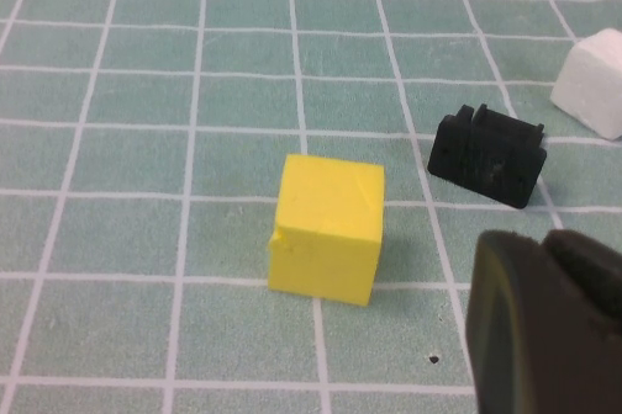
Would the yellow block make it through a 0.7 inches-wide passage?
No
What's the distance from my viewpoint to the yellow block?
9.5 inches
